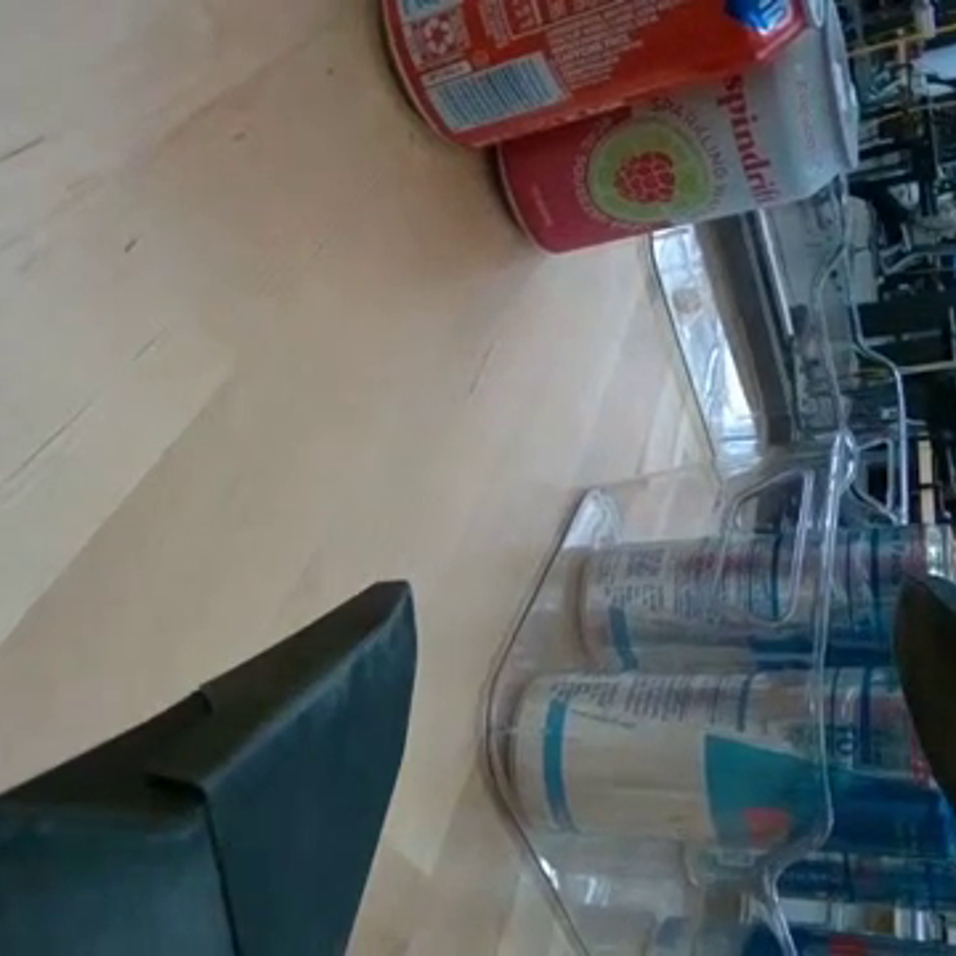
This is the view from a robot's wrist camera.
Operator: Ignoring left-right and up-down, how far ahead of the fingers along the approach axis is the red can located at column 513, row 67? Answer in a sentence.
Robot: Only counting the approach direction, the red can located at column 513, row 67 is forward of the fingertip plane by 0.181 meters.
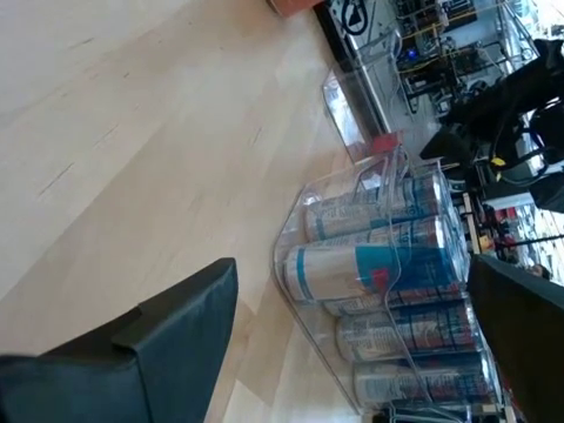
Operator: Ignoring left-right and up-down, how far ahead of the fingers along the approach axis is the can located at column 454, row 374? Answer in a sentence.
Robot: Only counting the approach direction, the can located at column 454, row 374 is forward of the fingertip plane by 0.179 meters.
